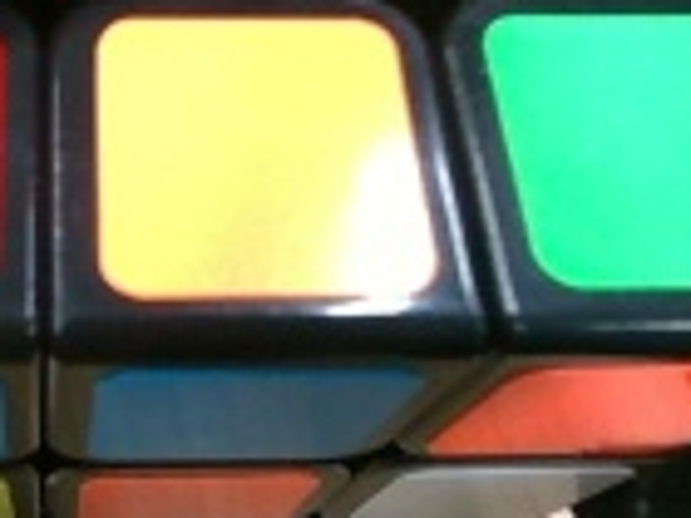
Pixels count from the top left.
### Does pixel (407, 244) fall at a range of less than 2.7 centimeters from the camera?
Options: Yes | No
No

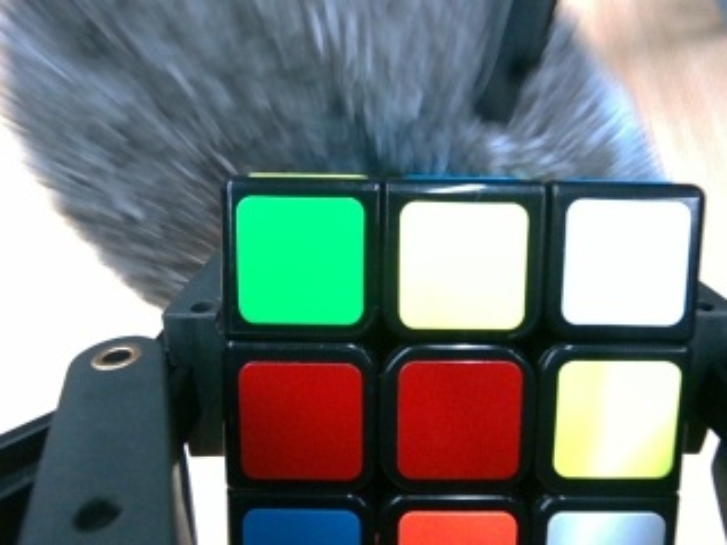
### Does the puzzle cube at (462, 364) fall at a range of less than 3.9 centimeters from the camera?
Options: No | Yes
No

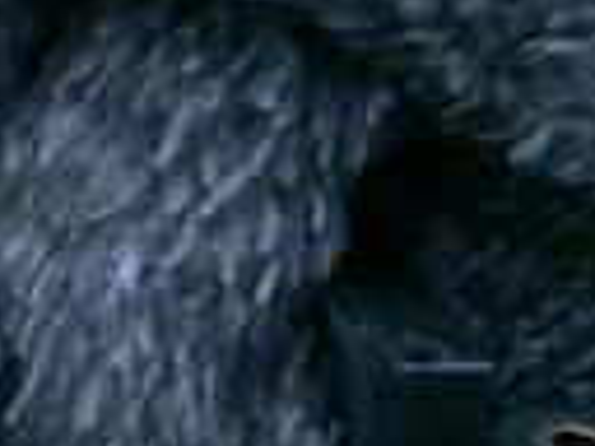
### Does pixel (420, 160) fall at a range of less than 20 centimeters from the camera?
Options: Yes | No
Yes

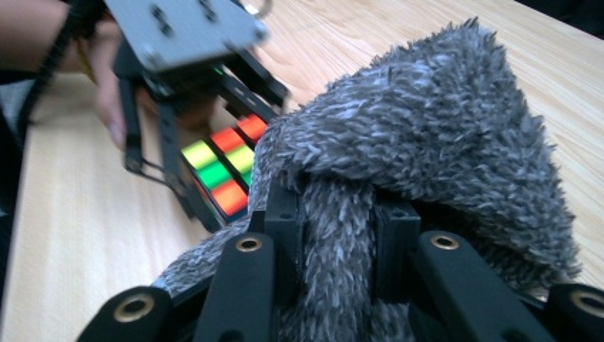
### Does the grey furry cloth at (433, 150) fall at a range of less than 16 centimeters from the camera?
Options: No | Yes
Yes

